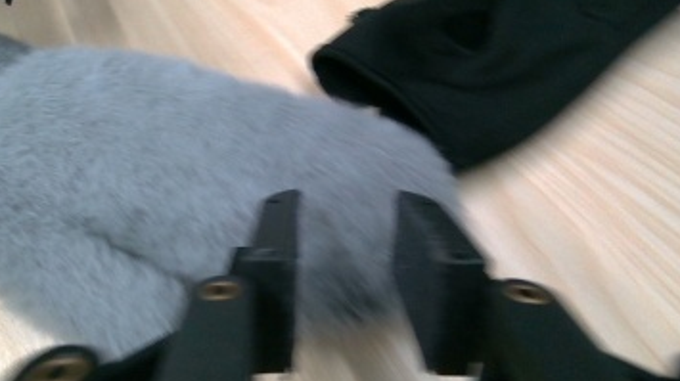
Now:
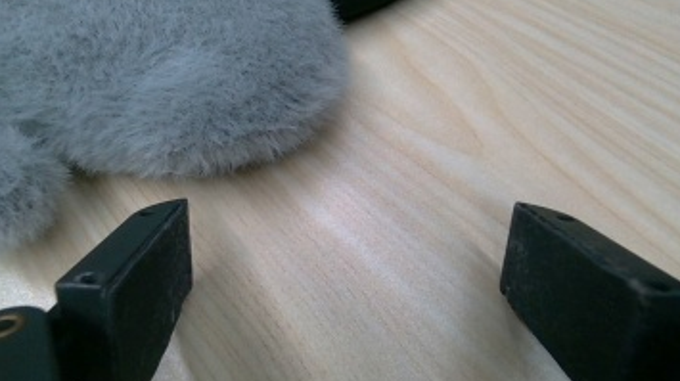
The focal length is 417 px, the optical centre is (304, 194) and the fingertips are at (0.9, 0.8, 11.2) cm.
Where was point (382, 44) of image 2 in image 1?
[492, 198]
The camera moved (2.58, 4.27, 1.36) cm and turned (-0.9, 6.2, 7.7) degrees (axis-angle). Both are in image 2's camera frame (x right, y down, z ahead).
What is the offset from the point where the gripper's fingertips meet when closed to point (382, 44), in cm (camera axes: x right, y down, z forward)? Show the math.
Same point in image 1: (492, 198)
Lens distortion: small
Corrected for the turn = (492, 198) rotated by (0.9, -6.2, -7.7) degrees = (439, 170)
Parallax in y = 170 - 44 = 126 px
Pixels from centre = 170 - 194 = -24 px
Depth = (focal length × move down - pixels from centre × move ahead) / parallax = (417 × 4.27 - (-24) × 1.36) / 126 = (1780.59 - (-32.64)) / 126 = 1813.23 / 126 = 14.4 cm
Right of the camera = (x - centre x) × depth / focal length = (382 - 304) × 14.4 / 417 = 2.7 cm
Down from the camera = (y - centre y) × depth / focal length = (44 - 194) × 14.4 / 417 = -5.2 cm
From the fingertips = (right, down, depth) - fingertips = (2.7, -5.2, 14.4) - (0.9, 0.8, 11.2) = (1.8, -6.0, 3.2) cm
If I closed now, would that point be between the fingertips? no
